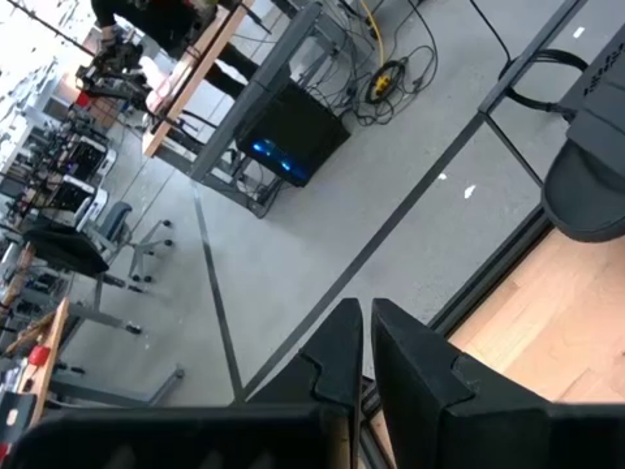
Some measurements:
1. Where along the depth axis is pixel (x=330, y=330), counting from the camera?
About 0.3 feet
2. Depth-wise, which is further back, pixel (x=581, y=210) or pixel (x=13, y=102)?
Pixel (x=13, y=102)
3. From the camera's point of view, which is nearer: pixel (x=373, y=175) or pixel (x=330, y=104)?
Pixel (x=373, y=175)
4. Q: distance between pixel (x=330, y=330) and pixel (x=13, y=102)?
About 16.7 feet
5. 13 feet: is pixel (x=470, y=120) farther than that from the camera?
No
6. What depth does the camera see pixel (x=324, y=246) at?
About 7.3 feet
